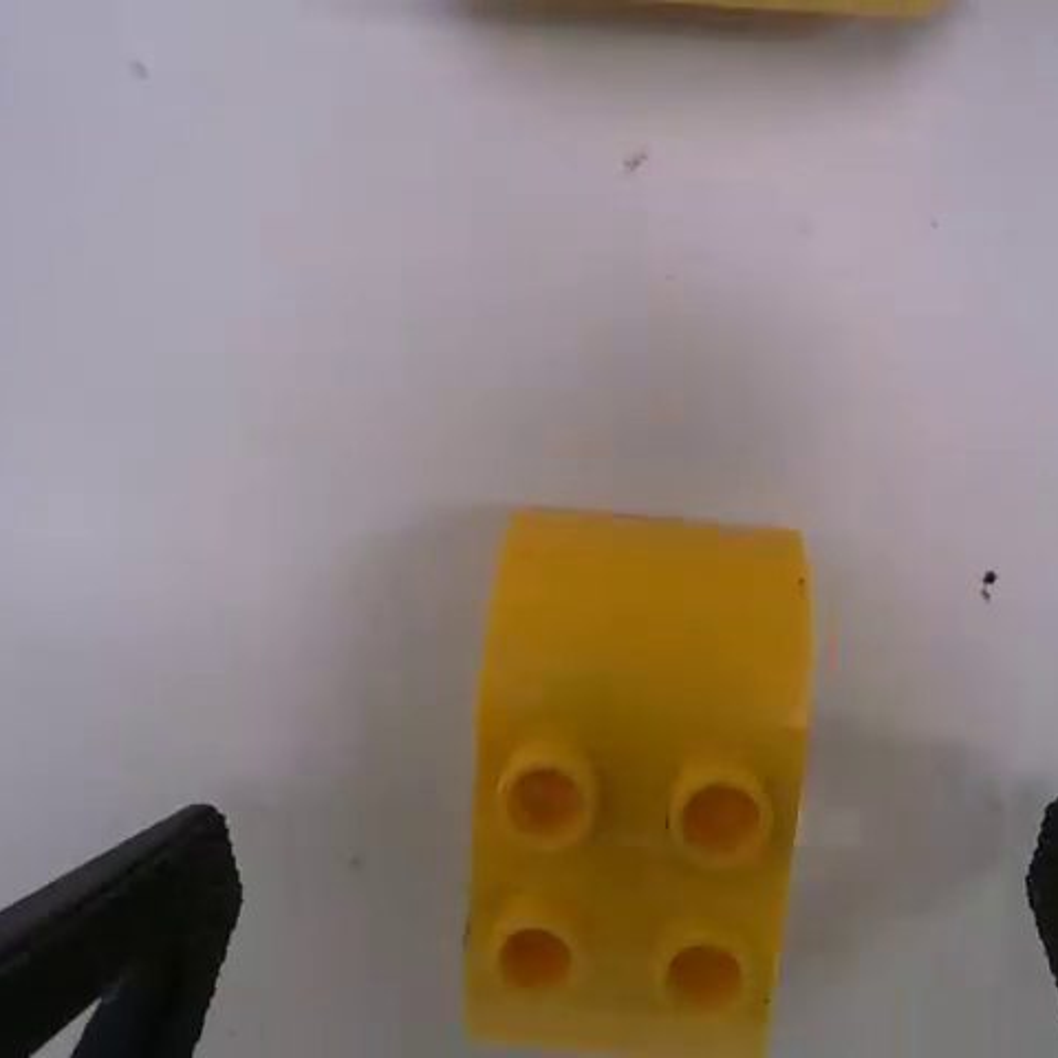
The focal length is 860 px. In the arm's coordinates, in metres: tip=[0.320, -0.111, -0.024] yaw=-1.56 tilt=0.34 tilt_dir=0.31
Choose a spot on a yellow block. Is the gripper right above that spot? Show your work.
Yellow block: at (649, 644)
Where the gripper would land: (636, 849)
Offset right in the image ≈ 0.003 m
Offset up in the image ≈ 0.026 m
Image right, in the arm's axes = (cos(yaw), sin(yaw)) = (cos(-1.56), sin(-1.56)) = (0.011, -1.000)
Image up, in the arm's axes = (-sin(yaw), cos(yaw)) = (1.000, 0.011)
Move = offset right × image right + offset up × image up = 0.003 × (0.011, -1.000) + 0.026 × (1.000, 0.011) = (0.026, -0.003) m
Target = tip + move = (0.320, -0.111) + (0.026, -0.003) = (0.346, -0.114) m
Length of the move = √(0.026² + (-0.003)²) = 0.026 m
Lined up (within 0.02 m)? 0.026 ≥ 0.02, so no
